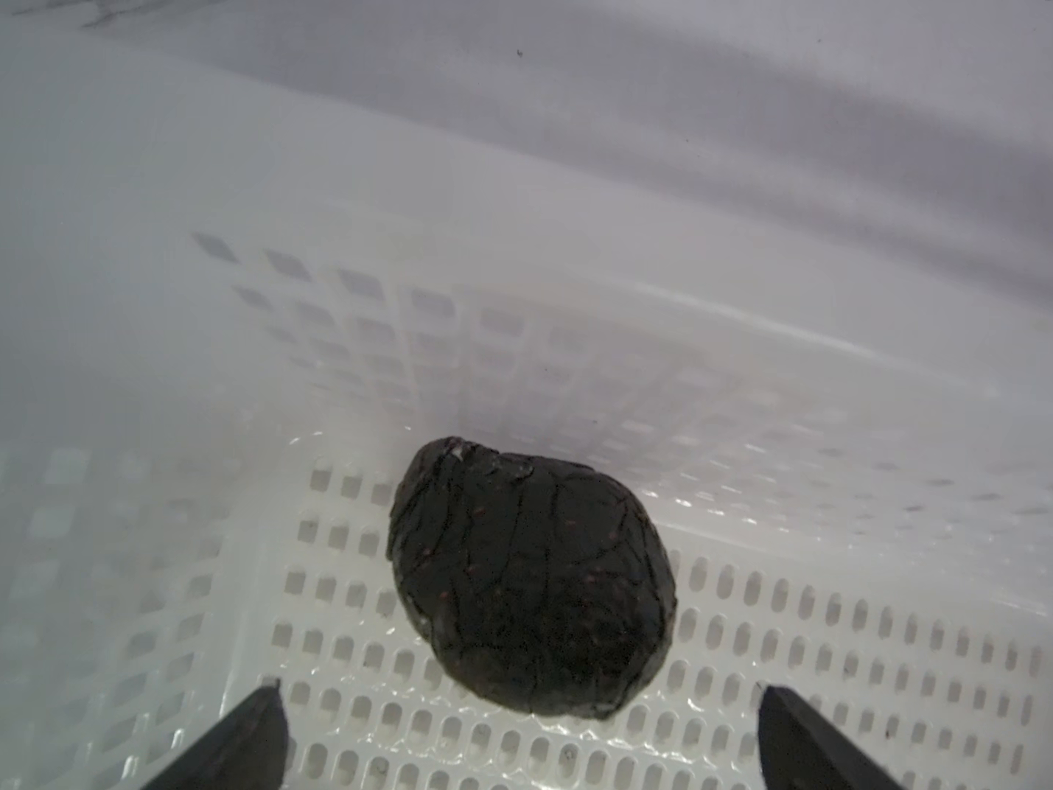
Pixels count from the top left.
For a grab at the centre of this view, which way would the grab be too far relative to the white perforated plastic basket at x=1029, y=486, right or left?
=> left
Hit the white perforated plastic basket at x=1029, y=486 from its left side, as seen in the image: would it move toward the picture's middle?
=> no
